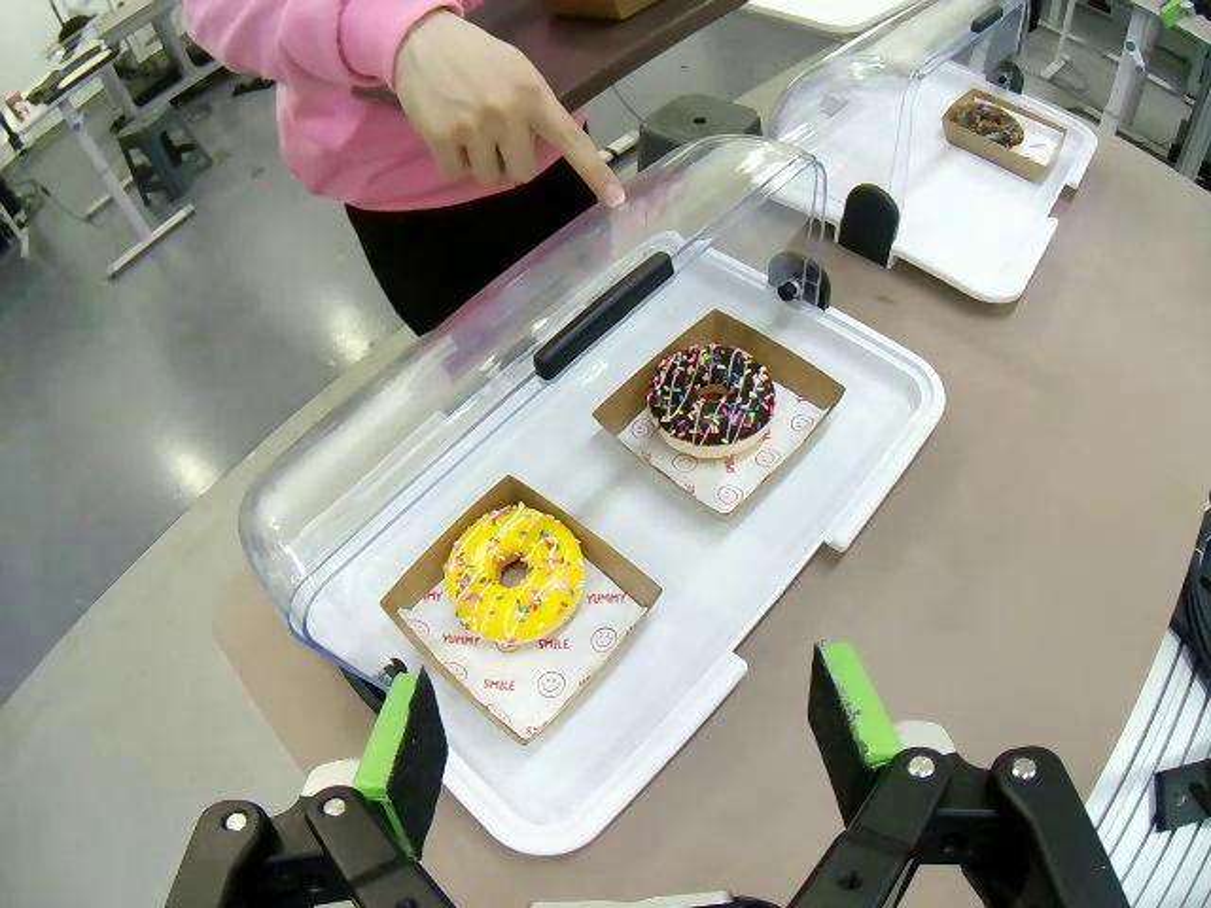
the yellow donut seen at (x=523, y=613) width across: 8.8 cm
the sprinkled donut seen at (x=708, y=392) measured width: 9.2 cm
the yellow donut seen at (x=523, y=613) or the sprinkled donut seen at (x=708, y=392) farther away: the sprinkled donut
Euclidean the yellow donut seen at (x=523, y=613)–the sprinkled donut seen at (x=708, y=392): 20.3 cm
